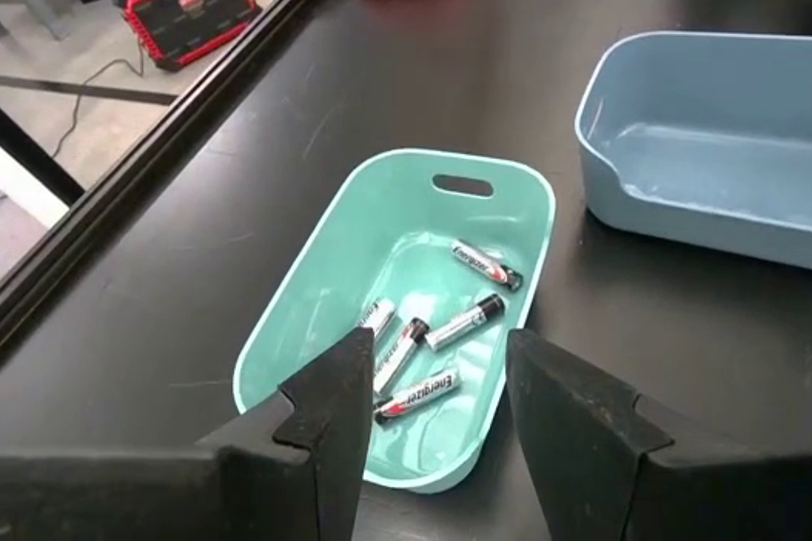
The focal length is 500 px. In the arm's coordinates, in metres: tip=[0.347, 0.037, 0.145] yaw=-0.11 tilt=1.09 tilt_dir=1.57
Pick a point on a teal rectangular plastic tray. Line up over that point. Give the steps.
Teal rectangular plastic tray: pixel (376, 255)
Where the gripper would land: (486, 519)
Offset right in the image: about -0.043 m
Offset up in the image: about 0.130 m
Image right, in the arm's axes = (cos(yaw), sin(yaw)) = (cos(-0.11), sin(-0.11)) = (0.994, -0.110)
Image up, in the arm's axes = (-sin(yaw), cos(yaw)) = (0.110, 0.994)
Move = offset right * image right + offset up * image up = -0.043 * (0.994, -0.110) + 0.130 * (0.110, 0.994) = (-0.028, 0.134) m
New position = tip + move = (0.347, 0.037) + (-0.028, 0.134) = (0.319, 0.171) m
Length of the move = sqrt((-0.028)^2 + 0.134^2) = 0.137 m
Lined up already (within 0.02 m)? 0.137 >= 0.02, so no
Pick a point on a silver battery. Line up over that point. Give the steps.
Silver battery: pixel (413, 396)
Where the gripper would land: (486, 519)
Offset right in the image: about -0.027 m
Offset up in the image: about 0.050 m
Image right, in the arm's axes = (cos(yaw), sin(yaw)) = (cos(-0.11), sin(-0.11)) = (0.994, -0.110)
Image up, in the arm's axes = (-sin(yaw), cos(yaw)) = (0.110, 0.994)
Move = offset right * image right + offset up * image up = -0.027 * (0.994, -0.110) + 0.050 * (0.110, 0.994) = (-0.021, 0.053) m
New position = tip + move = (0.347, 0.037) + (-0.021, 0.053) = (0.326, 0.090) m
Length of the move = sqrt((-0.021)^2 + 0.053^2) = 0.057 m
Lined up already (within 0.02 m)? 0.057 >= 0.02, so no
